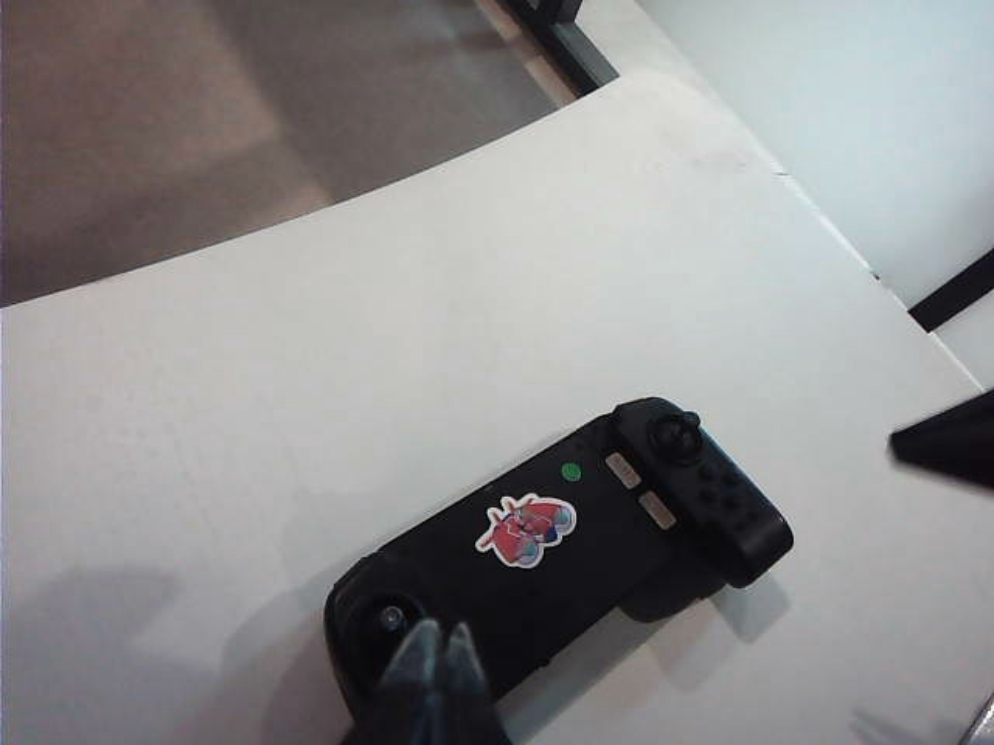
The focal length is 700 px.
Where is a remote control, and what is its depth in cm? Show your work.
Position in the image: (558, 551)
Edge pixels: (330, 656), (741, 469)
Size in pixels = √((741 − 330)² + (656 − 469)²) = 452 px
Physical size ≈ 21.5 cm
Distance = focal length × physical size / size in pixels = 700 × 21.5 / 452 = 33.3 cm
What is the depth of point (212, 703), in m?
0.283
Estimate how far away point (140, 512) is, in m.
0.308
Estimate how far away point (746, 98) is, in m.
1.354
